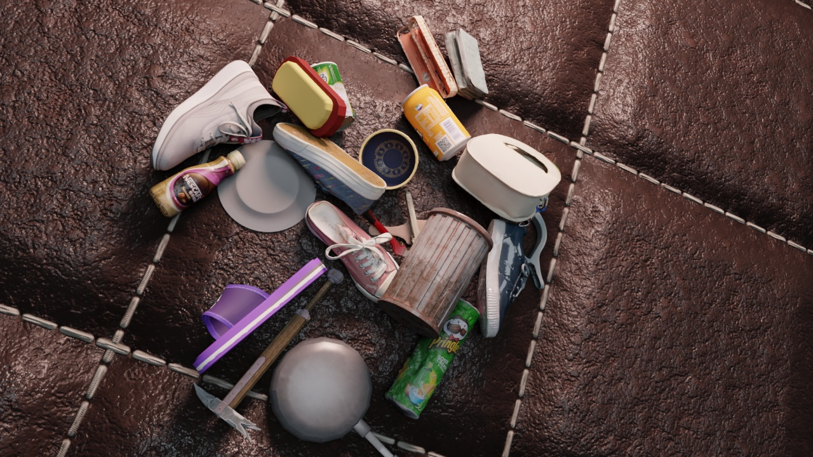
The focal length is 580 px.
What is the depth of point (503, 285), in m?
1.06
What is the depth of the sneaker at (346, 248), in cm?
104.6
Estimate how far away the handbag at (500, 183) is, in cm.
115.2
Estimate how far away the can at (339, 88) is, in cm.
111.8
